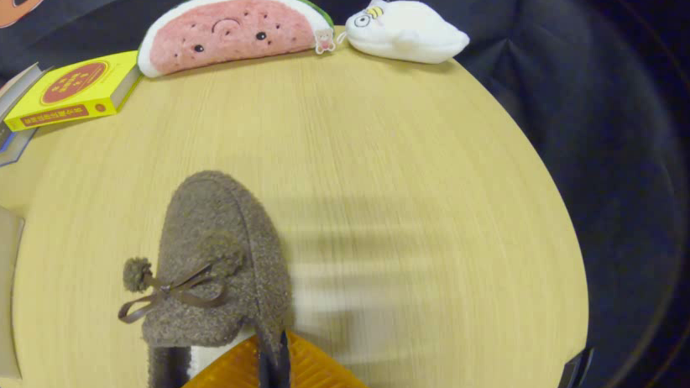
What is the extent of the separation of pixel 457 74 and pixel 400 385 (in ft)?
1.74

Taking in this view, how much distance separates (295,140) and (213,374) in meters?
0.24

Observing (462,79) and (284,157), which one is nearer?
(284,157)

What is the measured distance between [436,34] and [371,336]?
0.45m

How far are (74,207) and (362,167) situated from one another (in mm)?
316

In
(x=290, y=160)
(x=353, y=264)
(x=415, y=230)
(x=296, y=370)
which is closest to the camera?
(x=296, y=370)

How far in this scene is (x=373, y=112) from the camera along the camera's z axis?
1.040ft

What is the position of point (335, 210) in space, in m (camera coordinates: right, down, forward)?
(-0.008, 0.015, 0.224)

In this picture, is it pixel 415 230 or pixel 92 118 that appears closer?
pixel 415 230

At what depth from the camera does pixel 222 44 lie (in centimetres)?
30.5

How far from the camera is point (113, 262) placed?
0.16 m

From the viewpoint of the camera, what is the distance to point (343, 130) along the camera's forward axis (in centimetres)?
28.9

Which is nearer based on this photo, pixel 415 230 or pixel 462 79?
pixel 415 230

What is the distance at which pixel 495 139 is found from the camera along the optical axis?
330 millimetres

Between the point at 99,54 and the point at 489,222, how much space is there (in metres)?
0.94

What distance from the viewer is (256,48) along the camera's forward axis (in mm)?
332

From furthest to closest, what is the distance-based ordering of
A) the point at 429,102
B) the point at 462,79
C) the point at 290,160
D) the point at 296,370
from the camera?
1. the point at 462,79
2. the point at 429,102
3. the point at 290,160
4. the point at 296,370

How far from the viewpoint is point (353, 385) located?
0.08 meters

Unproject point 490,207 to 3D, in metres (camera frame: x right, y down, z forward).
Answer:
(0.155, 0.013, 0.255)

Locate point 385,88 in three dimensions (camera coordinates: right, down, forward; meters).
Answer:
(0.064, -0.170, 0.355)

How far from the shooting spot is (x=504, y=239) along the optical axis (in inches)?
9.19

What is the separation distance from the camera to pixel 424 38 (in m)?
0.34
